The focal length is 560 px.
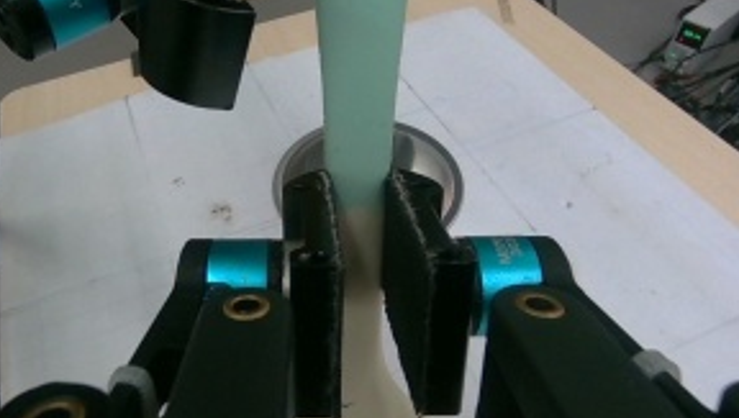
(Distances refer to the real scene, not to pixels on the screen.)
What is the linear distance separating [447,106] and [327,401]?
451 mm

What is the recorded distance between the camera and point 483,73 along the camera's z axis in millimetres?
541

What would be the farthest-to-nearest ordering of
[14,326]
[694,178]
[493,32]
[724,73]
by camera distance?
[724,73] > [493,32] > [694,178] > [14,326]

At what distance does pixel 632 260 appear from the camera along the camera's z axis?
40.6cm

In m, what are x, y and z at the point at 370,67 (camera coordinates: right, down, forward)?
(0.000, -0.020, 0.080)

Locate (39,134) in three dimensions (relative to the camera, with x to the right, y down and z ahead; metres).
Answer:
(-0.299, -0.068, 0.472)

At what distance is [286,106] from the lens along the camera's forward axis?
503 millimetres

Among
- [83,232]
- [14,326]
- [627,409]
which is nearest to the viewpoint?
[627,409]

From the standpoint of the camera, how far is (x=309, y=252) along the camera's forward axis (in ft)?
0.25

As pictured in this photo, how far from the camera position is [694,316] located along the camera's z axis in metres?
0.38

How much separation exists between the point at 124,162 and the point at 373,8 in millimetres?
432

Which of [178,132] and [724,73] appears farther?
[724,73]

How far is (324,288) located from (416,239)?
16 millimetres

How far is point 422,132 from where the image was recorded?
0.48 meters

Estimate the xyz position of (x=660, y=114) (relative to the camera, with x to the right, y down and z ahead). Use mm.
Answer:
(256, -85, 527)

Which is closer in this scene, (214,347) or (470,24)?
(214,347)

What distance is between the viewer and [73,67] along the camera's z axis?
1.54 meters

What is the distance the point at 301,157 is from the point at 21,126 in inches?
10.82

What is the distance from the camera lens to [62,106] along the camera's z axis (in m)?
0.51

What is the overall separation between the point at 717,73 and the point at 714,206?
1.30m

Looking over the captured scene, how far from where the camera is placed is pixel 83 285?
37.3 cm

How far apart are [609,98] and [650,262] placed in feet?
0.62

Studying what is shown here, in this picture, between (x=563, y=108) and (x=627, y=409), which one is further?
(x=563, y=108)
